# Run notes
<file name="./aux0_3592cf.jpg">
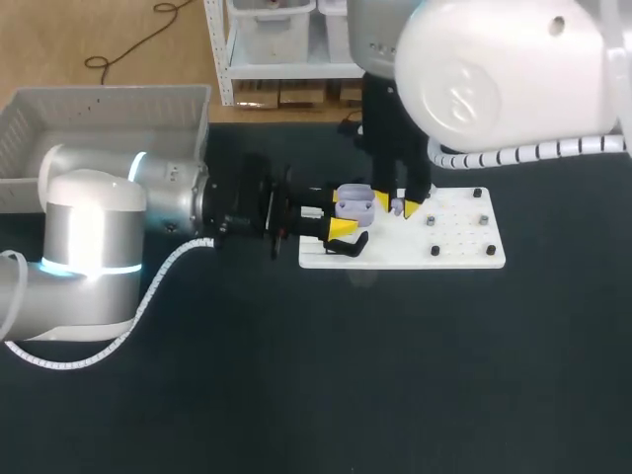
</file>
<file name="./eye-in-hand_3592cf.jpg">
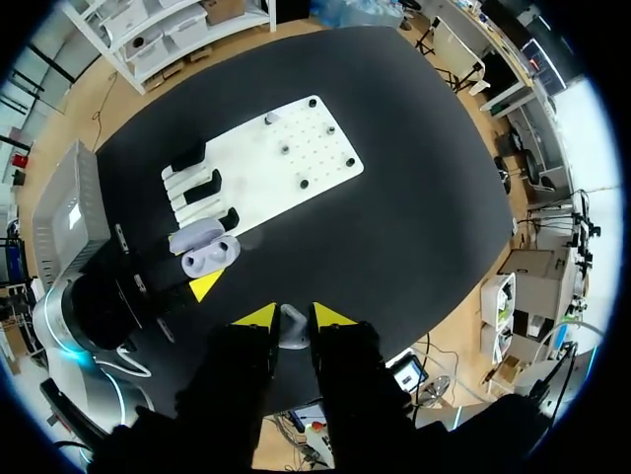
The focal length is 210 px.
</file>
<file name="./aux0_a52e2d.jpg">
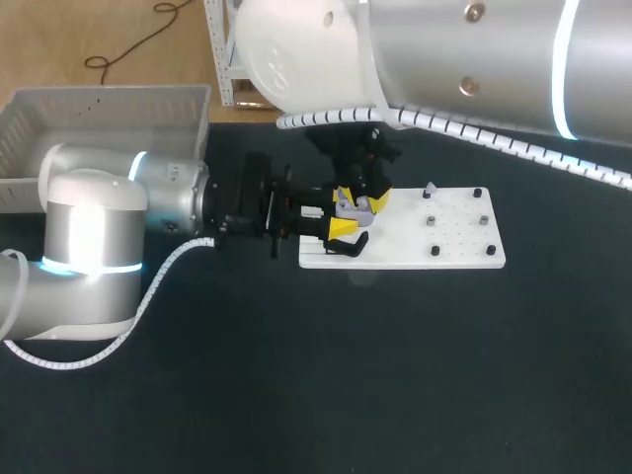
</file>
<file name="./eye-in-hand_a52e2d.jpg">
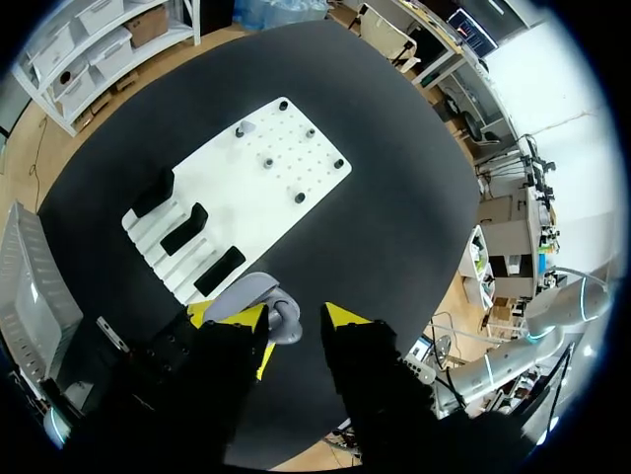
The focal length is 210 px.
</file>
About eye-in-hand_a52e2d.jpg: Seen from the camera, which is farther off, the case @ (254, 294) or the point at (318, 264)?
I'd go with the point at (318, 264).

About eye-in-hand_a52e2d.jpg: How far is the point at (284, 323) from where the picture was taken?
It's about 0.104 metres away.

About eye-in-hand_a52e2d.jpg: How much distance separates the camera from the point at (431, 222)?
It's about 0.348 metres away.

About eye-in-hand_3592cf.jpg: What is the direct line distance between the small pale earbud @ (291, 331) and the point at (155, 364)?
Around 0.399 metres.

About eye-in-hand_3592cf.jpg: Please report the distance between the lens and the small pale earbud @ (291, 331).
Roughly 0.096 metres from the viewpoint.

